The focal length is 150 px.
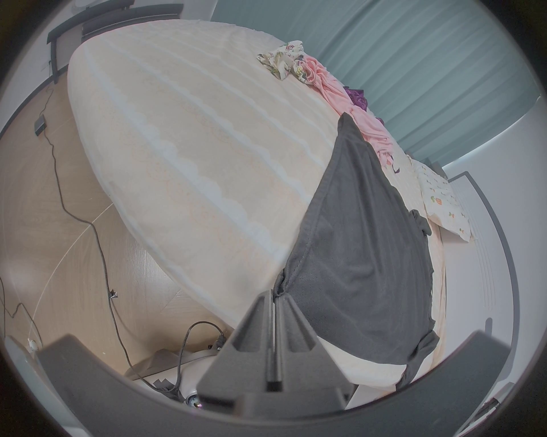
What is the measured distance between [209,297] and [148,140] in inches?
6.00

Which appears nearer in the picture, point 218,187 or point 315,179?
point 218,187

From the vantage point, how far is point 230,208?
0.402ft

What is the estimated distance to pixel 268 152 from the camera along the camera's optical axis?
166 mm

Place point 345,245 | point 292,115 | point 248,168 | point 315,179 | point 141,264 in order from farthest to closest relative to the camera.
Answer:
point 141,264 → point 292,115 → point 315,179 → point 345,245 → point 248,168

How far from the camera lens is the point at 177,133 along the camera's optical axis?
0.120m

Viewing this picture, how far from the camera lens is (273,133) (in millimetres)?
186

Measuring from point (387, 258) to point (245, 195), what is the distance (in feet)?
0.817

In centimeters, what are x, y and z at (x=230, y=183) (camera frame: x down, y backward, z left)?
(-3.2, -13.0, 3.9)

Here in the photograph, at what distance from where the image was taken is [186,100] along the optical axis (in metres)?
0.137

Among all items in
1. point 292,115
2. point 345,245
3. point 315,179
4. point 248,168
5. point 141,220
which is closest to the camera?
point 141,220

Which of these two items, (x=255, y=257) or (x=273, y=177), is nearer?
(x=255, y=257)

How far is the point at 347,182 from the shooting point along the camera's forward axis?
0.217 meters

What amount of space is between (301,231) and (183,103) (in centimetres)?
20.4

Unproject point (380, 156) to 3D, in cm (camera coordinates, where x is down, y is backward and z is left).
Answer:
(-17.5, -34.2, -30.4)

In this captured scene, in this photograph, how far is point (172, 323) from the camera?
14.08 inches

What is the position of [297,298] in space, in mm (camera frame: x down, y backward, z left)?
(70, -120, -22)

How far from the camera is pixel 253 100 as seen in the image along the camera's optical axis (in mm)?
194

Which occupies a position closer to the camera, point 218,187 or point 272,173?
point 218,187

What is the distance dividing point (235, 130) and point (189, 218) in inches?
4.60

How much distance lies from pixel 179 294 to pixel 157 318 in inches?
4.52

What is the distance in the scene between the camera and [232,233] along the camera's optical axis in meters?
0.118

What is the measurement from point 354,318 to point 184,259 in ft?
0.642
